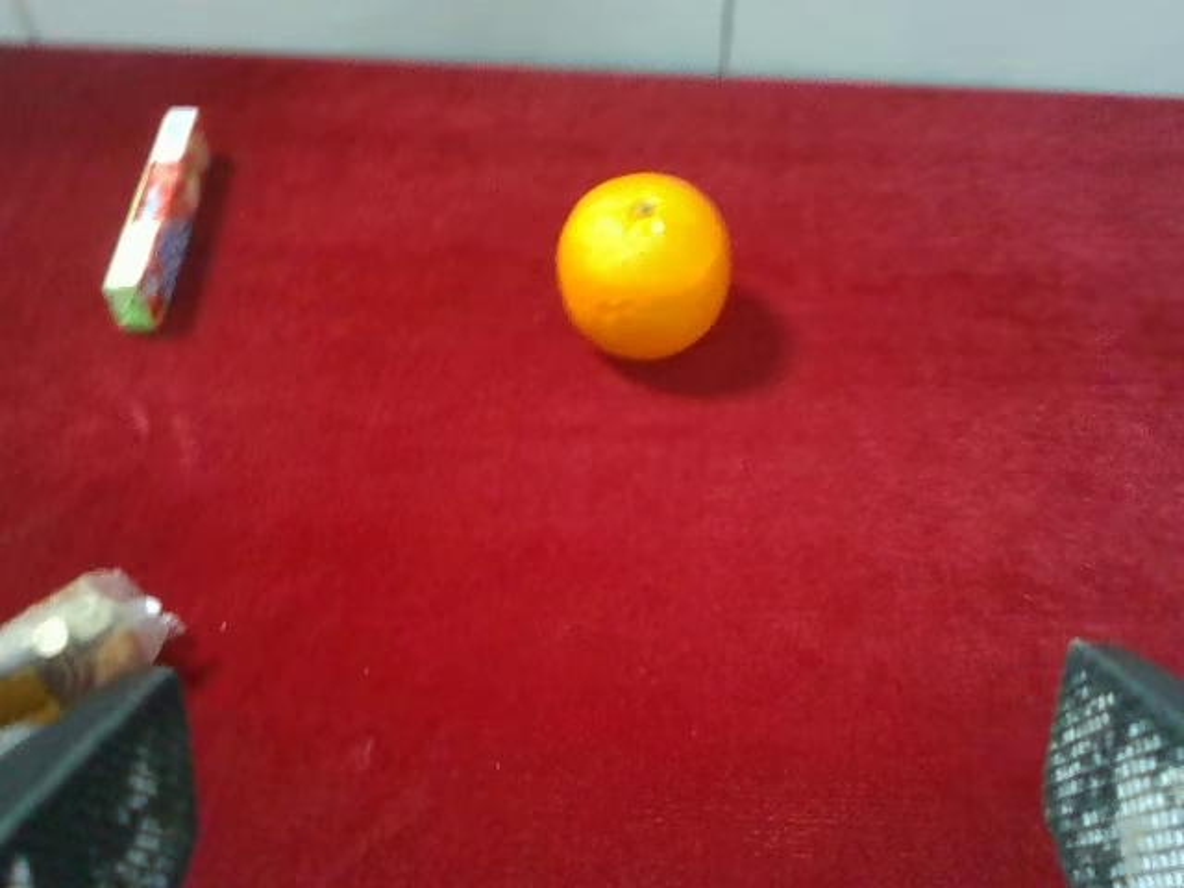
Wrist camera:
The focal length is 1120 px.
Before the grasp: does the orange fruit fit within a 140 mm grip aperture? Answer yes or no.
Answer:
Yes.
